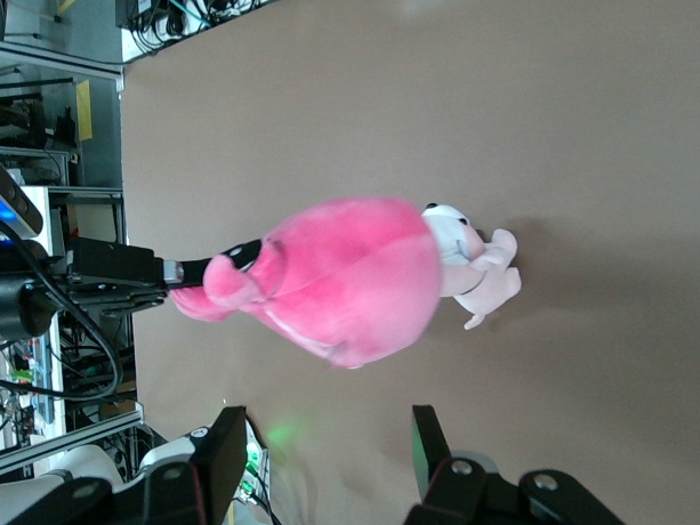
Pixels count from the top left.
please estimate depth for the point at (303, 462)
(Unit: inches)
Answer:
38.9
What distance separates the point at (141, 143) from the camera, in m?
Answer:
1.391
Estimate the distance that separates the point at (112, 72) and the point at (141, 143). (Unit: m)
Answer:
0.277
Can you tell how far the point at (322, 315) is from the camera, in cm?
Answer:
23.0
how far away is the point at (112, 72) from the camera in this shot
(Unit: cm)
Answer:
144.2
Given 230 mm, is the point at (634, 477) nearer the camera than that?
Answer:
no
